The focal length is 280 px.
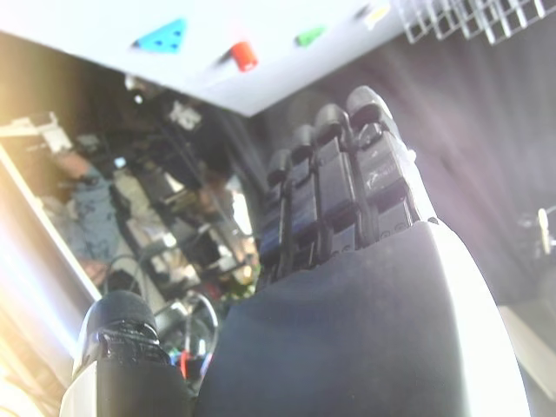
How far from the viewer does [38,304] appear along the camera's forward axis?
365mm

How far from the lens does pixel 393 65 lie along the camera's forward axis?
2.625 ft

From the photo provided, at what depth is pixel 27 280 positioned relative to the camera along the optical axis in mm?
362

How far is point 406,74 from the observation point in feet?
2.636

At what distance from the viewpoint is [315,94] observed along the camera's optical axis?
2.847 ft

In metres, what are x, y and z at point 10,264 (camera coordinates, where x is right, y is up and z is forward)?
(-0.361, -0.054, 0.350)

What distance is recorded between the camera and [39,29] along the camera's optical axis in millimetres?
209

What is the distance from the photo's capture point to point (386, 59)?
0.797m

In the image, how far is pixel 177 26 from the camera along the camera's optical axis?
29.4cm

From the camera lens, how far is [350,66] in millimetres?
819

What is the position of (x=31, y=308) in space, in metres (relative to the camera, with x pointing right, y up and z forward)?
(-0.338, -0.111, 0.355)
